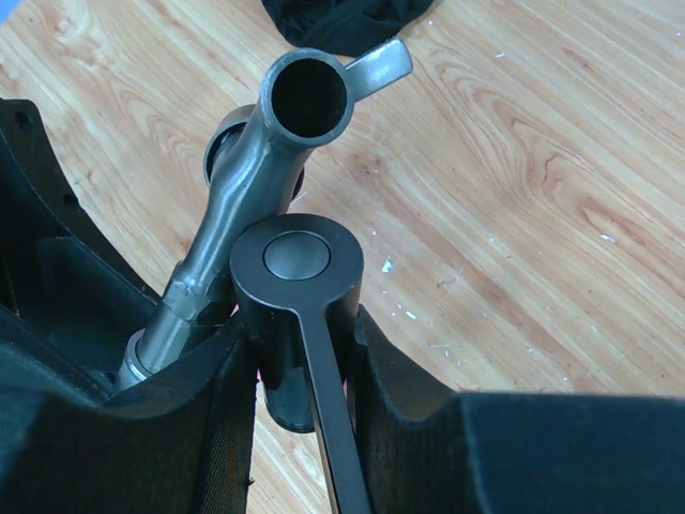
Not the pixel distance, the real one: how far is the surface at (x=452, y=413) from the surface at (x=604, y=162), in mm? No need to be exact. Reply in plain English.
It comes to 371 millimetres.

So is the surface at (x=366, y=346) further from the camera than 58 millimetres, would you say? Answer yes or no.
Yes.

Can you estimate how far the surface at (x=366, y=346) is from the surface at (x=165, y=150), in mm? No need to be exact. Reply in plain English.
Looks like 374 millimetres.

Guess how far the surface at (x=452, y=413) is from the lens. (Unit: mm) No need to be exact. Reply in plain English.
The surface at (x=452, y=413) sits about 34 millimetres away.

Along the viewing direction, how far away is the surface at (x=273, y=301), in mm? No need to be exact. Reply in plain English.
It's 95 millimetres away.

